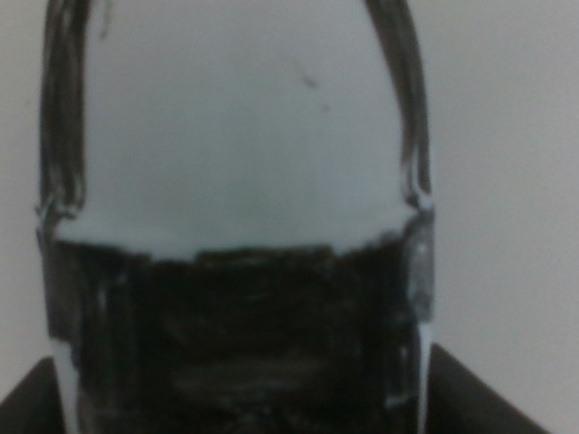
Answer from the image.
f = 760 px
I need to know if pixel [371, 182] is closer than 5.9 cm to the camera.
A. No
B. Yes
A. No
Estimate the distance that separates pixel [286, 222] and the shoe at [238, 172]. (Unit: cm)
0.8 cm.
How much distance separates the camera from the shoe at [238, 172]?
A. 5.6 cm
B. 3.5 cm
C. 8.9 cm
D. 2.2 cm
C. 8.9 cm
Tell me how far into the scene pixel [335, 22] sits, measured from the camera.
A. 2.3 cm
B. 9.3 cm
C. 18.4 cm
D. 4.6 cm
B. 9.3 cm
